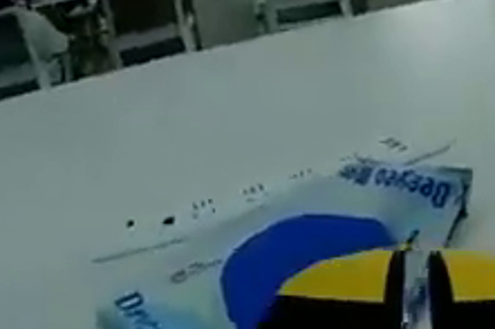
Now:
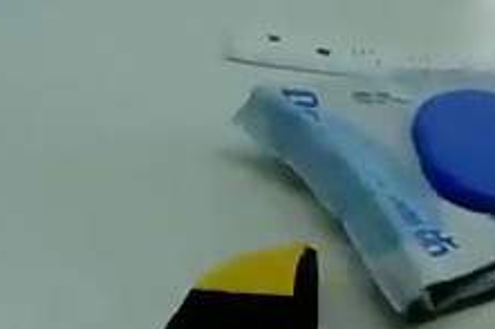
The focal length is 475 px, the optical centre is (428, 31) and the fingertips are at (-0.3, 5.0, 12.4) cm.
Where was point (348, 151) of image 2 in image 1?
out of view
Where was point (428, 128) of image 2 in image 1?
[234, 287]
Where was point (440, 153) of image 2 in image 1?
[245, 310]
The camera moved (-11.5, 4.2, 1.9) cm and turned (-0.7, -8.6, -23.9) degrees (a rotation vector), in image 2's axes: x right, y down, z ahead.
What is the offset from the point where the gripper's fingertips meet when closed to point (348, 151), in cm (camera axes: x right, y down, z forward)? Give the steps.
Match in image 1: out of view, so can't triangulate
Depth ≈ 16.0 cm
Right of the camera ≈ -2.8 cm
Down from the camera ≈ 4.2 cm
Offset = (right, down, depth) - fingertips = (-2.8, 4.2, 16.0) - (-0.3, 5.0, 12.4) = (-2.5, -0.8, 3.6) cm
Would closing now pinch that exact spot? no
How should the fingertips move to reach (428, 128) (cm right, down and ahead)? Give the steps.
Match in image 1: (234, 287)
Lens distortion: too large to triangulate
Depth ≈ 20.4 cm
Right of the camera = (x - centre x) * depth / focal length = (428 - 428) * 20.4 / 475 = 0.0 cm
Down from the camera = (y - centre y) * depth / focal length = (128 - 31) * 20.4 / 475 = 4.2 cm
Offset = (right, down, depth) - fingertips = (0.0, 4.2, 20.4) - (-0.3, 5.0, 12.4) = (0.3, -0.8, 8.0) cm
Would closing now pinch that exact spot? no
